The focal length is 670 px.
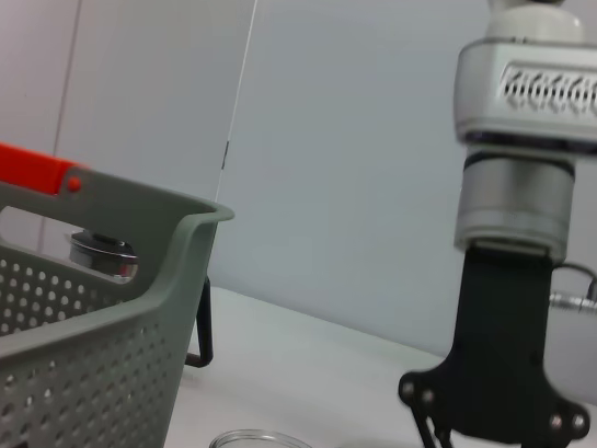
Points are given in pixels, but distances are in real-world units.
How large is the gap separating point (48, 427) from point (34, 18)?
15.42 inches

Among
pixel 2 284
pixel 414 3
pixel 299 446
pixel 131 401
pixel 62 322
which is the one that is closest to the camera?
pixel 62 322

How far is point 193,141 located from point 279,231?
0.17 m

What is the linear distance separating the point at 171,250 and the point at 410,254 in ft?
1.89

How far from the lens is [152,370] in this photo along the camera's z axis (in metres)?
0.32

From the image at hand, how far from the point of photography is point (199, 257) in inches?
13.13

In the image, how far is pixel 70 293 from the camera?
0.42 meters

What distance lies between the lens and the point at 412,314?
33.29 inches

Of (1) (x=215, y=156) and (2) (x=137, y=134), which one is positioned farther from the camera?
(1) (x=215, y=156)

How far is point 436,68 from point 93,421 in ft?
2.17

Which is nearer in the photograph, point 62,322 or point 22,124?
point 62,322

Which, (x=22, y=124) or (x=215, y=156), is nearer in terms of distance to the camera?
(x=22, y=124)

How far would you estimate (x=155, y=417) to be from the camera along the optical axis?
0.34 metres

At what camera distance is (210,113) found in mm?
860

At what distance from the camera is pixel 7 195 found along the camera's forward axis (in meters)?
0.43

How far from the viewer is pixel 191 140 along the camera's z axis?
0.83m

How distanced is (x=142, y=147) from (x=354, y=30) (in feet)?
1.03

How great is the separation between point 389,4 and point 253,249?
36.3 centimetres

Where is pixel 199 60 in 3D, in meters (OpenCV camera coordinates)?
(-0.118, -0.197, 0.805)

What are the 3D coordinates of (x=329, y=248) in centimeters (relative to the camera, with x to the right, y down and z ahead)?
(4.0, 3.2, 87.7)

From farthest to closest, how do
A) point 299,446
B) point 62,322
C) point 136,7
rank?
point 136,7 > point 299,446 > point 62,322

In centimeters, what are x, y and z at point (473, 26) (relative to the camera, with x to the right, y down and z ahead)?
(21.1, -23.8, 81.1)

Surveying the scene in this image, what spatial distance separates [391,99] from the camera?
0.84 meters
